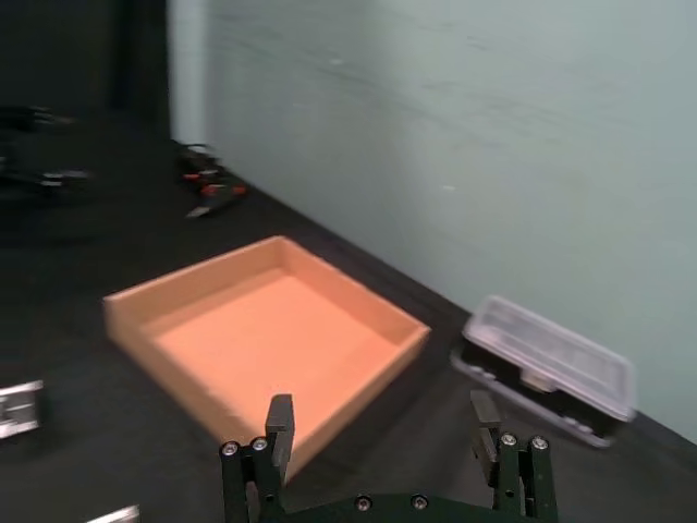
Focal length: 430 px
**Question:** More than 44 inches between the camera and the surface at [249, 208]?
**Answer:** no

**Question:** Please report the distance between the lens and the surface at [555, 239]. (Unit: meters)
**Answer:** Maybe 0.696 meters.

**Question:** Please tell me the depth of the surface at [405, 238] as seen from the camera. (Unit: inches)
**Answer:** 34.5 inches, roughly.

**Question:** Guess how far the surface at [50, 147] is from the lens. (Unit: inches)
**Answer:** 25.1 inches or so.

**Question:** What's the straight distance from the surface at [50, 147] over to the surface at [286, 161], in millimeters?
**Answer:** It's about 492 millimeters.

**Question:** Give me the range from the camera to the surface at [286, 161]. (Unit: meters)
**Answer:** Depth: 1.020 meters.

